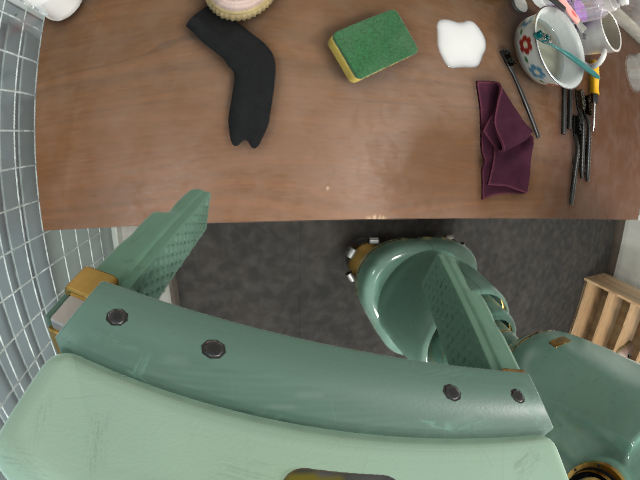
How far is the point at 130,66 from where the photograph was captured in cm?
31.0

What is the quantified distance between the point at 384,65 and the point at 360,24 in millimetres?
58

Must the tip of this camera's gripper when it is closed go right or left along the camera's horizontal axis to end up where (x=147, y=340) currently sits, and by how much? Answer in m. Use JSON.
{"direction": "left", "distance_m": 0.033}

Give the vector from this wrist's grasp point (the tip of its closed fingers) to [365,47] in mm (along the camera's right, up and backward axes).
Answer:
(52, 226, -181)

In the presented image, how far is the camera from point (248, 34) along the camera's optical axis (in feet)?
1.063

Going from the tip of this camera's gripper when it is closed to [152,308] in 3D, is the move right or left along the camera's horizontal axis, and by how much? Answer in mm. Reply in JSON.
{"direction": "left", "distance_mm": 36}

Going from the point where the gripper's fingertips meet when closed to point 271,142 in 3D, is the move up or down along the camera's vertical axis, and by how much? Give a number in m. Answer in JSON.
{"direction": "up", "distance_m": 0.117}

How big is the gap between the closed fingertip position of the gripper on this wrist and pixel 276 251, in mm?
1057

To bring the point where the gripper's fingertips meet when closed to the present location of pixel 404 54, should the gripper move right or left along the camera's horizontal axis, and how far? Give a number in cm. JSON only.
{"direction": "right", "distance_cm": 10.2}

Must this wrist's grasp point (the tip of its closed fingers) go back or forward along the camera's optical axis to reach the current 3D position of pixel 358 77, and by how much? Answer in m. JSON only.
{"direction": "forward", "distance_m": 0.191}

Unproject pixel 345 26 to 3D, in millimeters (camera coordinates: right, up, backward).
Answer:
(32, 269, -351)

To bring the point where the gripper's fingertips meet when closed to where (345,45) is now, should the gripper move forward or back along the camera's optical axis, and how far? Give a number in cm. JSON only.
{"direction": "forward", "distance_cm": 17.6}

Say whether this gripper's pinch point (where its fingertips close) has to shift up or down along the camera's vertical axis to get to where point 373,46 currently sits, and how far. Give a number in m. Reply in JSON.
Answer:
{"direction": "up", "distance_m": 0.229}

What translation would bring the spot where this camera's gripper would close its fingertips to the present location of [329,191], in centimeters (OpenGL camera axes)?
(1.1, 6.1, -25.4)

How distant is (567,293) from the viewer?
5.517 feet

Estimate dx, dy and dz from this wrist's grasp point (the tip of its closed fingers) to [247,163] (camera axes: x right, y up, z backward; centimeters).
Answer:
(-8.8, 9.2, -22.3)

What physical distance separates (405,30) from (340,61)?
0.093 metres

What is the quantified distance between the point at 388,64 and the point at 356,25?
0.061 metres

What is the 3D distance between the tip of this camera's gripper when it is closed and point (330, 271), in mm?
1120

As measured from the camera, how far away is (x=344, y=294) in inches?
51.43
